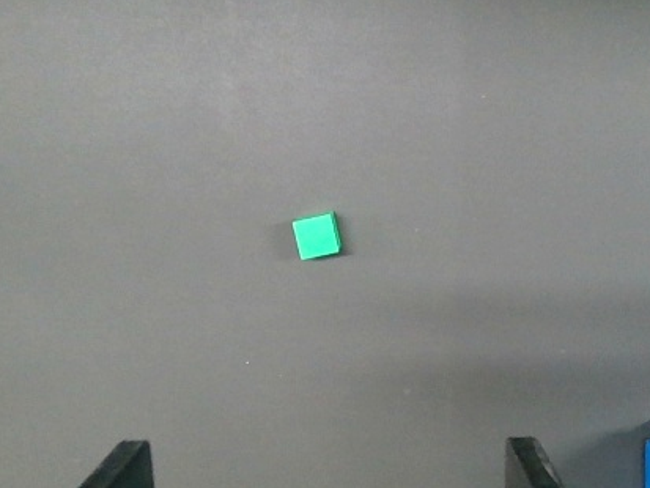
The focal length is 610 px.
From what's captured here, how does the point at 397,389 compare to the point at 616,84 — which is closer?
the point at 616,84

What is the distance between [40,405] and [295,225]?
32.0 centimetres

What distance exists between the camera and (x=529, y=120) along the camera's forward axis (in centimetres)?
54.9

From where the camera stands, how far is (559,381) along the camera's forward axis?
0.581 m

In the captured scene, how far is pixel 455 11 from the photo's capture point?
541 millimetres

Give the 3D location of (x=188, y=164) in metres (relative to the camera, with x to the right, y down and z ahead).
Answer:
(-0.127, -0.074, 0.582)

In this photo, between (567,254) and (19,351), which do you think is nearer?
(567,254)

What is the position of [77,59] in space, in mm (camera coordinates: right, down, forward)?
(-226, -170, 577)

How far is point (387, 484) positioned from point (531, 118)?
1.262 ft

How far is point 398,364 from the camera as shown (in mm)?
592

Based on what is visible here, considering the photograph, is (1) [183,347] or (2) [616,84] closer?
(2) [616,84]

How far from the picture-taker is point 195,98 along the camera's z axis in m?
0.573

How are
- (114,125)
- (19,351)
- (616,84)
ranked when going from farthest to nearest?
(19,351)
(114,125)
(616,84)

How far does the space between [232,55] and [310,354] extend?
29.1cm

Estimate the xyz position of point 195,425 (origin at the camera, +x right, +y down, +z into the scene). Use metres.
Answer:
(-0.128, 0.182, 0.619)

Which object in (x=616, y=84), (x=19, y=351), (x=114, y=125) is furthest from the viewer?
(x=19, y=351)

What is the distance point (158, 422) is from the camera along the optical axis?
623 mm

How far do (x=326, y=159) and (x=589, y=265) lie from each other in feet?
0.880

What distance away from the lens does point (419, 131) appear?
559mm

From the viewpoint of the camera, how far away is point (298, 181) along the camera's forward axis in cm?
57.6

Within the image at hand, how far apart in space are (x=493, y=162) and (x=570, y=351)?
199 mm

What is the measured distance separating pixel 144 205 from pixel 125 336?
0.131m

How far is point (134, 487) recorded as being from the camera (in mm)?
144
